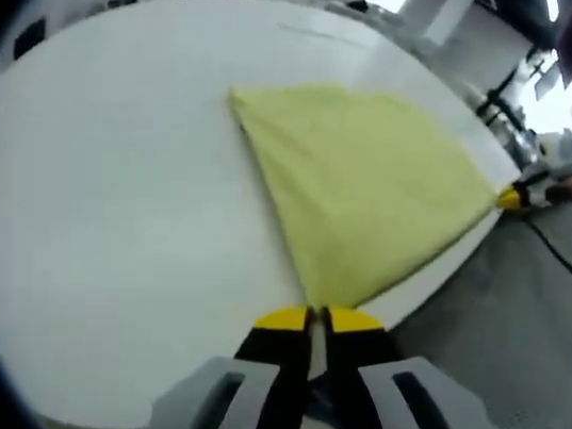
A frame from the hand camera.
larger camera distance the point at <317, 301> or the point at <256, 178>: the point at <256, 178>
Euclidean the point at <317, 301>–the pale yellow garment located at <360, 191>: 0.093 meters
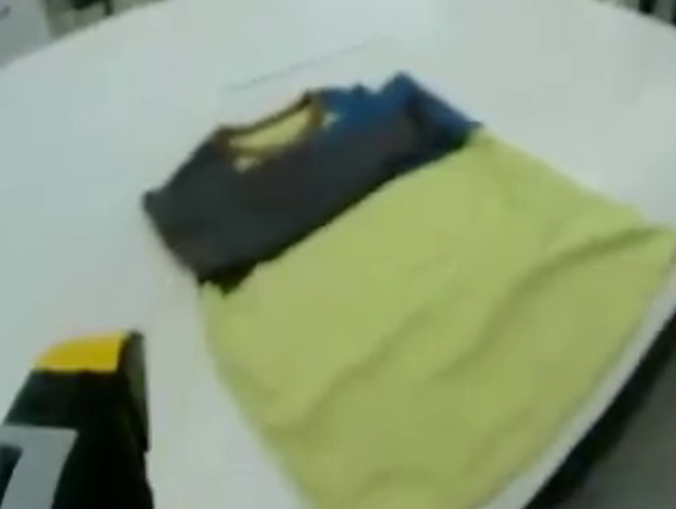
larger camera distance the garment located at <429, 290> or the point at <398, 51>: the point at <398, 51>
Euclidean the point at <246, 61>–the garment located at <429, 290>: 0.484 meters
